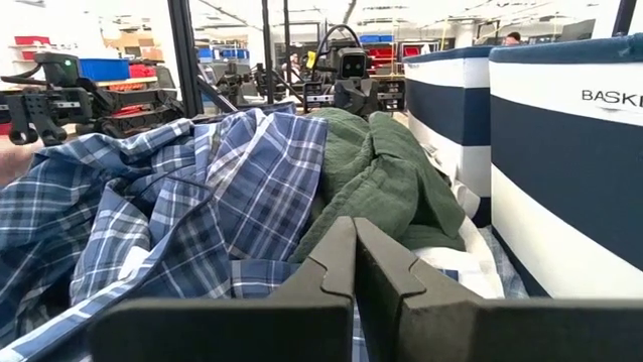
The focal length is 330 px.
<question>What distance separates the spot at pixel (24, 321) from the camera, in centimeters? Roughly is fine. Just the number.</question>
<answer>25</answer>
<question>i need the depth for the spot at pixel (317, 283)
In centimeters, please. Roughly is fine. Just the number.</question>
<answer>6</answer>
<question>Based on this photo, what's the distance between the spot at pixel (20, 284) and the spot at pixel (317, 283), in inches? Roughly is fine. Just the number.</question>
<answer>12</answer>
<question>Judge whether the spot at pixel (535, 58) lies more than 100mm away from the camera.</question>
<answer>yes</answer>
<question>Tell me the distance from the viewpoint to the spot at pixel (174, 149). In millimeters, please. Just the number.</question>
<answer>294</answer>
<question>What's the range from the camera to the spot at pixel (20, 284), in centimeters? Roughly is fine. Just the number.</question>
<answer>26</answer>
